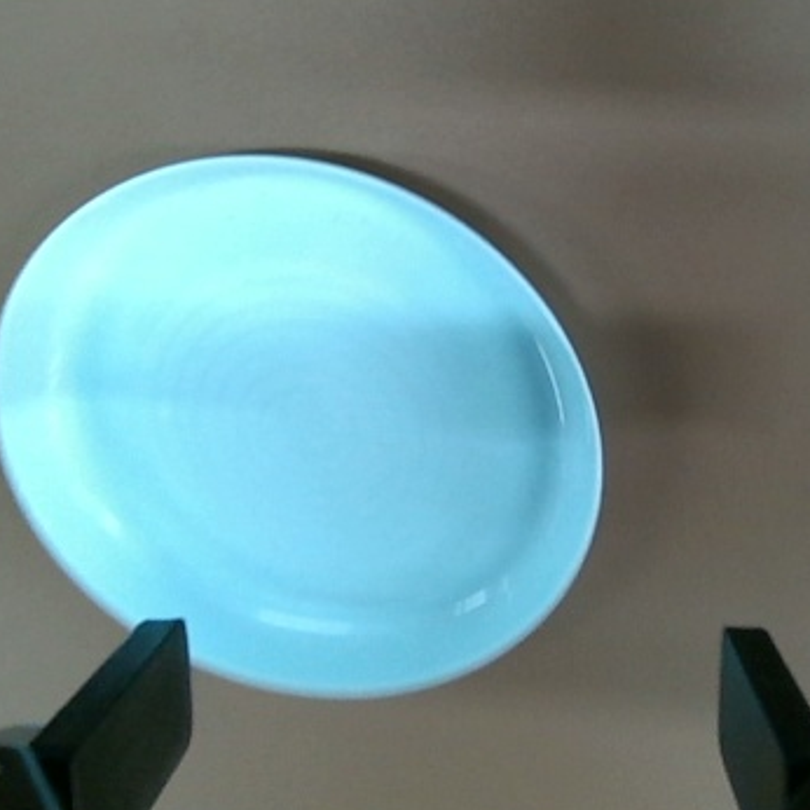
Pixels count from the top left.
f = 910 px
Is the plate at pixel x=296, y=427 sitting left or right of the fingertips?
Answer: left
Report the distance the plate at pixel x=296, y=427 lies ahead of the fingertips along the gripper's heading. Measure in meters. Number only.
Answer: 0.123
